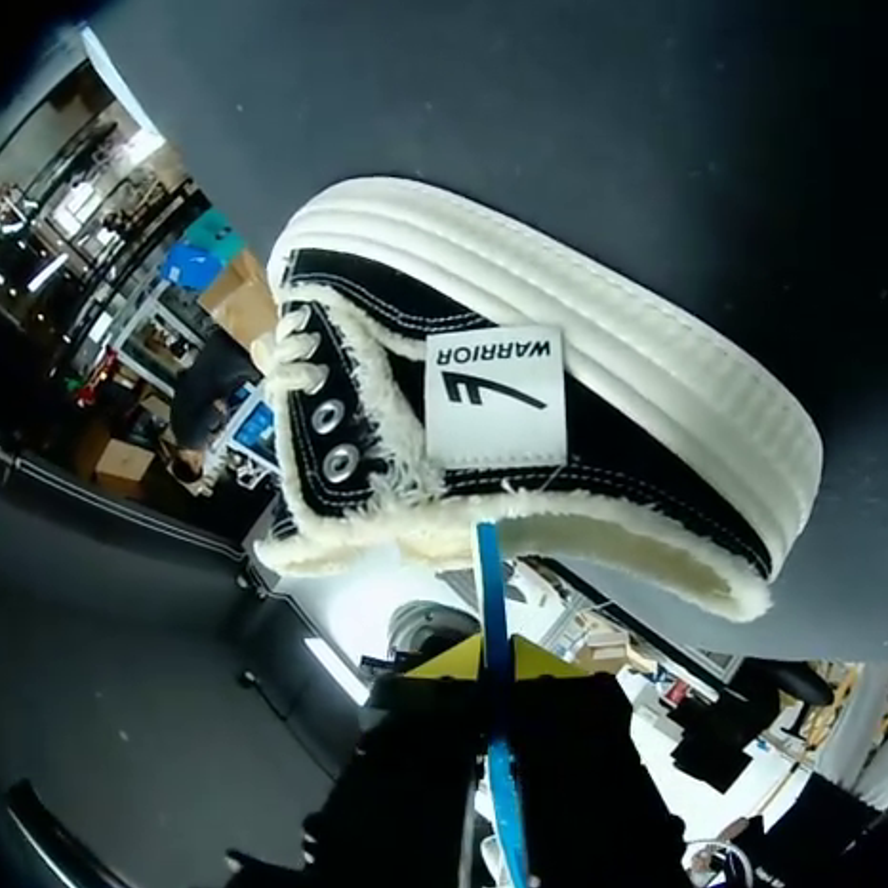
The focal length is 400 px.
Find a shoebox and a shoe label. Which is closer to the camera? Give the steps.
Shoebox: pixel (239, 302), depth ≈ 64.1 cm
Shoe label: pixel (496, 404), depth ≈ 9.3 cm
Comparison: 9.3 < 64.1
Answer: shoe label
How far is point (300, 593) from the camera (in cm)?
363.1
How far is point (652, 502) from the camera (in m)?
0.085
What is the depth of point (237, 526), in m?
3.544
